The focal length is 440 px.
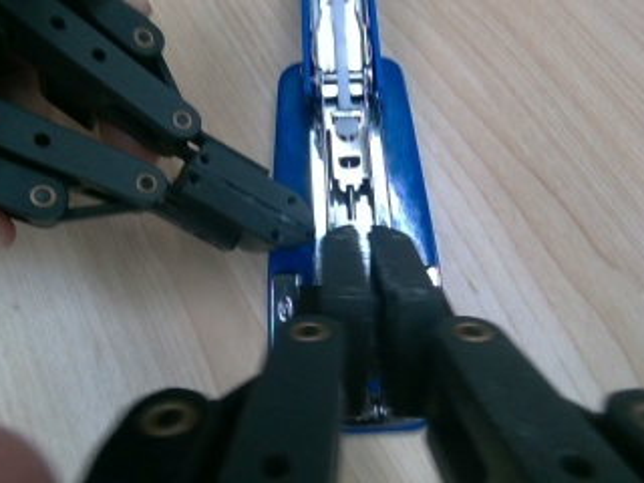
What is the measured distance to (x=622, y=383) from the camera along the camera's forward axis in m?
0.139

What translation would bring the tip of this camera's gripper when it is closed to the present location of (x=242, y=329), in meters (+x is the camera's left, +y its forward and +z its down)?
(0.038, 0.038, 0.023)

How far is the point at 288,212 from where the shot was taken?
124 mm

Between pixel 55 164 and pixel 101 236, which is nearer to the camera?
pixel 55 164

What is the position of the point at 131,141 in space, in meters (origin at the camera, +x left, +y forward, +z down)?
(0.054, 0.126, -0.029)

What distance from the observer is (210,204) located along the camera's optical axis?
4.47 inches

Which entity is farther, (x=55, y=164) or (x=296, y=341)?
(x=55, y=164)

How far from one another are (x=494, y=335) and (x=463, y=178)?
10.8 cm

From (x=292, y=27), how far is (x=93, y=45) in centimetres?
10.3

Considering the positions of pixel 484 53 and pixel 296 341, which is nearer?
pixel 296 341

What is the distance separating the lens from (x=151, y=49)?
0.112m

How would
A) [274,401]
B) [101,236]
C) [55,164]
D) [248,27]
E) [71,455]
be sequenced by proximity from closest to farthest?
[274,401], [55,164], [71,455], [101,236], [248,27]

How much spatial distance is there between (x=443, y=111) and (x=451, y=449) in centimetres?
14.0

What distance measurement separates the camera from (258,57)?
0.600 feet

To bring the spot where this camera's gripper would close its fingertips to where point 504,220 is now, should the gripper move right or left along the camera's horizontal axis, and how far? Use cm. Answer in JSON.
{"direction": "right", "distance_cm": 5.5}

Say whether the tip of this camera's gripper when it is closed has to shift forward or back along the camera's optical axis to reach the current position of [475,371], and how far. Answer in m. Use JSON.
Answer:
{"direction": "back", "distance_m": 0.054}

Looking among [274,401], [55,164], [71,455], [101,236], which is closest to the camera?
[274,401]

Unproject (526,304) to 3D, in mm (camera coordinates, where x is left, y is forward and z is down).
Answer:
(-70, 148, 22)

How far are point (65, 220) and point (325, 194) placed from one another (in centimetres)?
7.0

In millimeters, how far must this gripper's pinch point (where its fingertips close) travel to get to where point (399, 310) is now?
40

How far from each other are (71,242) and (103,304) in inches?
1.10

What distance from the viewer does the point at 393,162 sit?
15.2 cm

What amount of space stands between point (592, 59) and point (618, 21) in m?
0.024

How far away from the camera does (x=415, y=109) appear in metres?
0.172

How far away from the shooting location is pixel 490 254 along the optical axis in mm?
154

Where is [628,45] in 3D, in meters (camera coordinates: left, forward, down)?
(-0.127, 0.177, -0.081)

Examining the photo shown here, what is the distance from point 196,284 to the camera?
0.510ft
